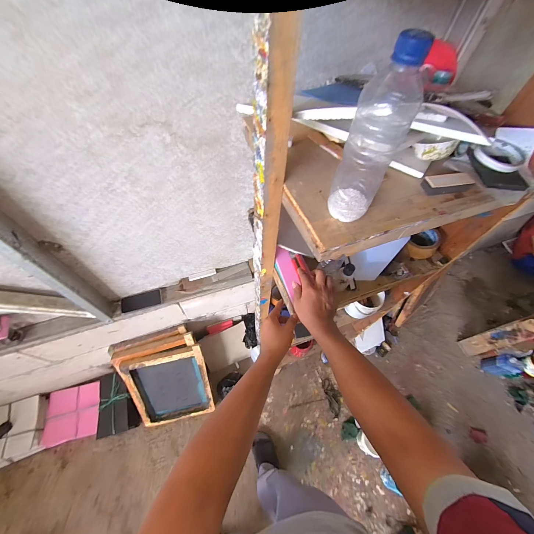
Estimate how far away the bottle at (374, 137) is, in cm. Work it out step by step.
Edge pixels: (426, 29), (332, 217)
Real size ~ 27.4 cm
Size in pixels = sqrt((426 - 332)**2 + (217 - 29)**2) = 210 px
Focal length ~ 240 px
Distance from the camera = focal length * real size / size in pixels = 240 * 27.4 / 210 = 31.3 cm
